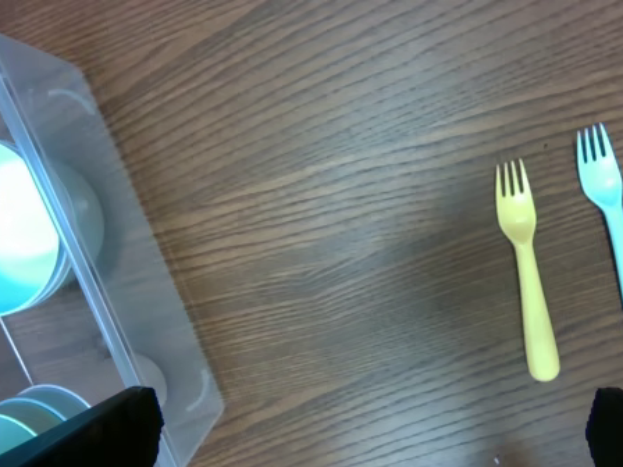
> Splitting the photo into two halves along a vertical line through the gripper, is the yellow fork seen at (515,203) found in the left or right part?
right
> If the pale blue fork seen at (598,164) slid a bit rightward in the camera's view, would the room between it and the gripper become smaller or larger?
larger
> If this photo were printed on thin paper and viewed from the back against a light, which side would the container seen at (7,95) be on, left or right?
right
